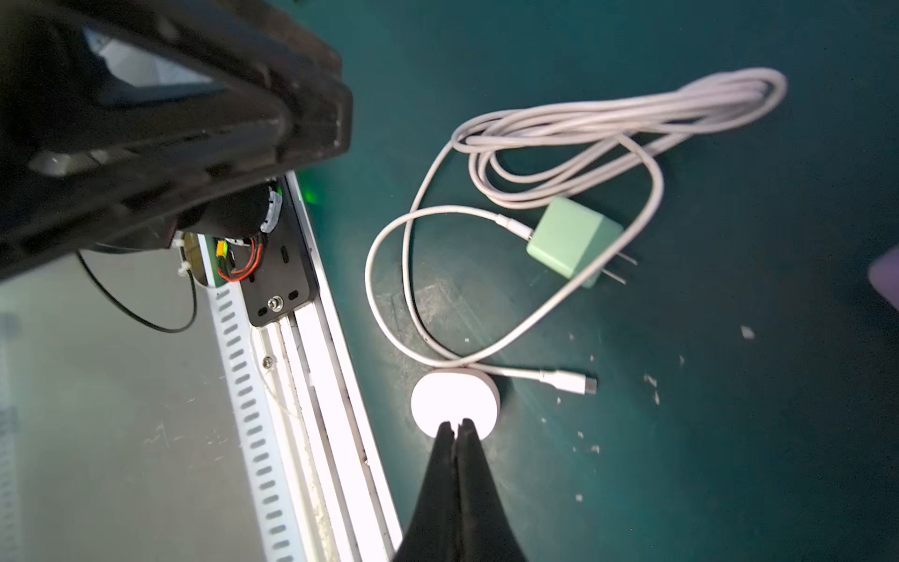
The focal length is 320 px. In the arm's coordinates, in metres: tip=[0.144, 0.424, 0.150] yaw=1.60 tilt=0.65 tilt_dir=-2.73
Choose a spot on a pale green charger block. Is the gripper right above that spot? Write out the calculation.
Pale green charger block: at (572, 235)
Going straight down, the gripper lands at: (510, 366)
Error right in the image ~ 0.042 m
Error up in the image ~ 0.081 m
Image right, in the arm's axes = (cos(yaw), sin(yaw)) = (cos(1.60), sin(1.60)) = (-0.029, 1.000)
Image up, in the arm's axes = (-sin(yaw), cos(yaw)) = (-1.000, -0.029)
Move = error right * image right + error up * image up = 0.042 * (-0.029, 1.000) + 0.081 * (-1.000, -0.029) = (-0.082, 0.040) m
Target = tip + move = (0.144, 0.424) + (-0.082, 0.040) = (0.062, 0.464) m
Distance to move = sqrt((-0.082)**2 + 0.040**2) = 0.091 m
Lined up (within 0.02 m)? 0.091 >= 0.02, so no
